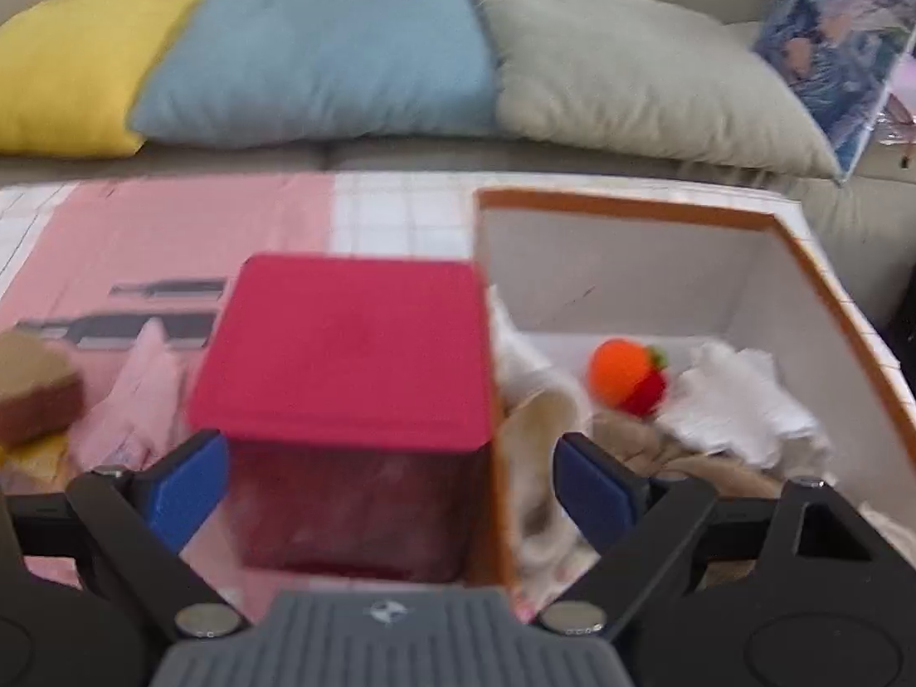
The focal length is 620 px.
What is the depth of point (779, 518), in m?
0.07
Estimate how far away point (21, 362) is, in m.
0.32
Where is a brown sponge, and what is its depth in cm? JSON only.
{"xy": [21, 391], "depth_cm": 29.6}
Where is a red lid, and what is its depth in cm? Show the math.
Position in the image: (330, 353)
Edges: (209, 346), (489, 359)
Size in pixels = sqrt((489 - 209)^2 + (359 - 346)^2) = 280 px
True size ≈ 11.8 cm
Distance = focal length * true size / size in pixels = 620 * 11.8 / 280 = 26.1 cm
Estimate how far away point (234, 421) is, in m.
0.23
